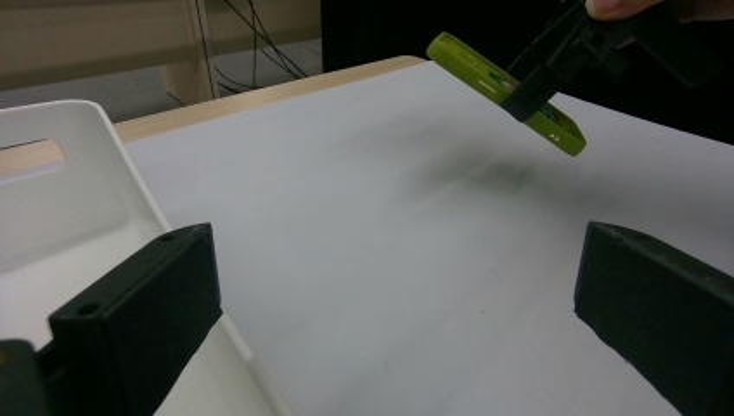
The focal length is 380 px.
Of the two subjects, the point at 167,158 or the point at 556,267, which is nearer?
the point at 556,267

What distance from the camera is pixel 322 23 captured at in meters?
1.42

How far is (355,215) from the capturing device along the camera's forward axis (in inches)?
12.36

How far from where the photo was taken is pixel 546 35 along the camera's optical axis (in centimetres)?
32.1

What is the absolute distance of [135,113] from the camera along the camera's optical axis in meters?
1.88

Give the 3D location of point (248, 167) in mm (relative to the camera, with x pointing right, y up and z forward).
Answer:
(-113, 40, 360)

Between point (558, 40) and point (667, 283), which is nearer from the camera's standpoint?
point (667, 283)

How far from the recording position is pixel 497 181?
37.2cm

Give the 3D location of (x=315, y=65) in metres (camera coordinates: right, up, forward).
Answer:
(-0.326, 0.935, 2.440)

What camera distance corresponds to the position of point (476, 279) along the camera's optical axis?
0.876ft

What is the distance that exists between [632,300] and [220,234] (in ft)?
0.87

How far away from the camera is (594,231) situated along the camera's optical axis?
8.6cm

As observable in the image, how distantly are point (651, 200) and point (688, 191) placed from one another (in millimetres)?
53

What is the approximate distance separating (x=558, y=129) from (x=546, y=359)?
0.17 meters

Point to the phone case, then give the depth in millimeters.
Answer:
(468, 61), 297 millimeters

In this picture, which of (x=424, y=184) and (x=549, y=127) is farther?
(x=424, y=184)

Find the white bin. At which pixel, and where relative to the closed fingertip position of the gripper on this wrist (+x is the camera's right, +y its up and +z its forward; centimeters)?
(78,174), offset (-20.2, 3.0, 13.5)

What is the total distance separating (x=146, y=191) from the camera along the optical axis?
164mm

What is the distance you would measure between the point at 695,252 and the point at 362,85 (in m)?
0.42
